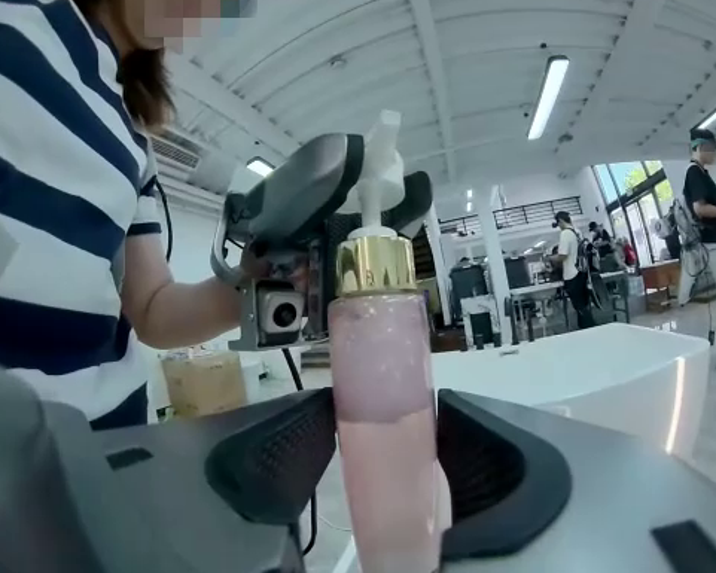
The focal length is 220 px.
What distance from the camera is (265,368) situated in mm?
3185

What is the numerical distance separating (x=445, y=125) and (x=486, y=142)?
0.758 metres

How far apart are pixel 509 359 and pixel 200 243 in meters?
3.595

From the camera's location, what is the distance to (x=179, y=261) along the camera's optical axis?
2.535m

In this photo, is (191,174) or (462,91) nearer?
(462,91)

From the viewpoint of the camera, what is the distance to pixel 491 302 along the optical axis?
8.499 ft

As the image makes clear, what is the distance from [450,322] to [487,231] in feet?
5.148

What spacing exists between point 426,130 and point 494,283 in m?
2.300

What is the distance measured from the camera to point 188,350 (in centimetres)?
206.3

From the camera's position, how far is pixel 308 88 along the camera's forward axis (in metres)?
1.625

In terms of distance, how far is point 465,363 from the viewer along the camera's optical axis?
103.2 cm

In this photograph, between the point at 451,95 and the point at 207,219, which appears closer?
the point at 451,95

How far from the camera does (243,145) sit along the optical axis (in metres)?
2.192

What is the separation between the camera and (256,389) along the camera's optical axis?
2.485 meters

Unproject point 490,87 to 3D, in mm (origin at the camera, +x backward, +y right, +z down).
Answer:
(-1543, 1263, -2025)

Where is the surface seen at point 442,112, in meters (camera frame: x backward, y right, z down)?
(-1.817, 0.813, -1.779)

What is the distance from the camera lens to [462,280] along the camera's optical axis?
3382 mm

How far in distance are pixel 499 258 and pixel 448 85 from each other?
2.374 meters

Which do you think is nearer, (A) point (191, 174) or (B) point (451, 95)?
(B) point (451, 95)

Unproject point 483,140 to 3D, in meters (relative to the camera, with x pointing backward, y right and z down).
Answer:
(-2.298, 1.565, -1.902)

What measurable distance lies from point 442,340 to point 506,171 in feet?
9.548
